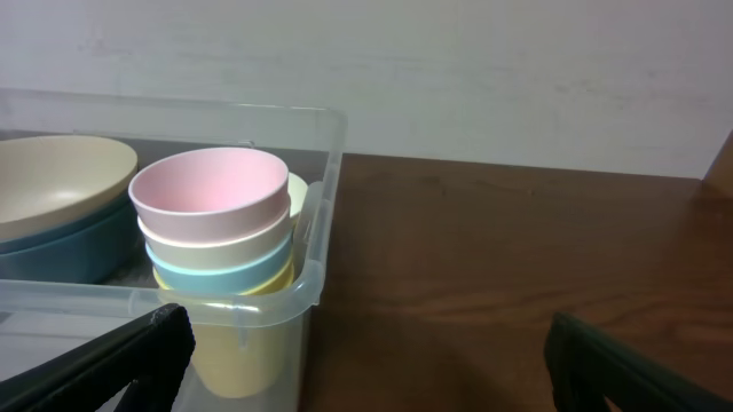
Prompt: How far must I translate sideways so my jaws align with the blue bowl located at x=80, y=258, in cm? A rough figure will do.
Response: Roughly 22cm left.

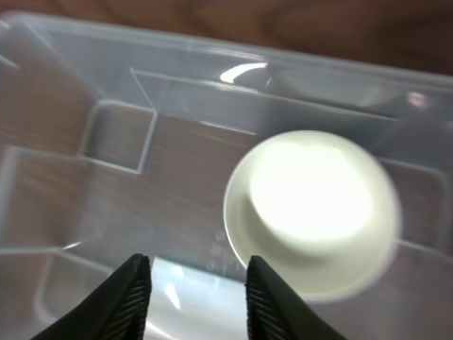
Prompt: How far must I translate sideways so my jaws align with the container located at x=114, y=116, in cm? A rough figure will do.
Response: Roughly 9cm left.

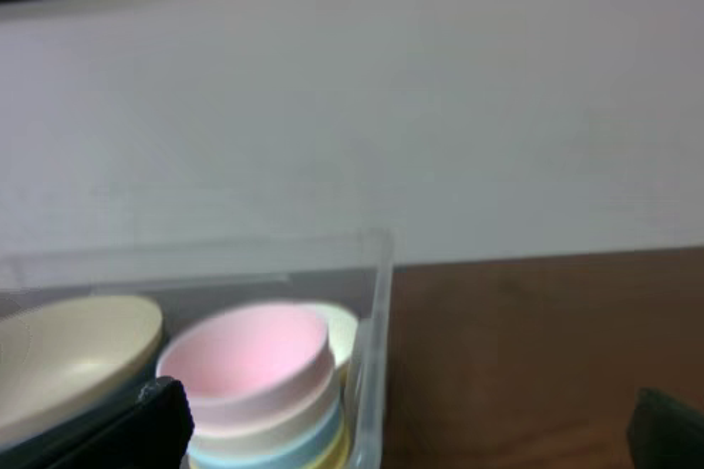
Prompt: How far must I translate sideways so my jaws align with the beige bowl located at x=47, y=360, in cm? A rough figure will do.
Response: Roughly 30cm left.

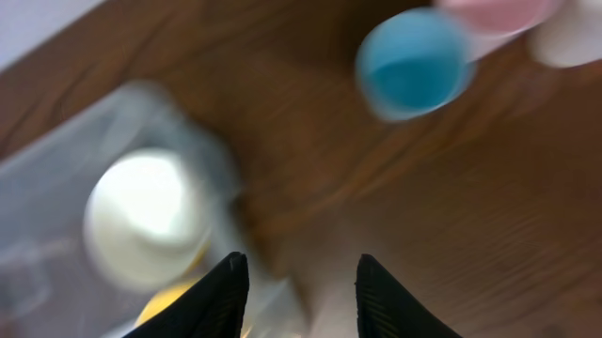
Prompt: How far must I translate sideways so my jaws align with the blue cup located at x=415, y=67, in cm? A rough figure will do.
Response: Roughly 9cm right.

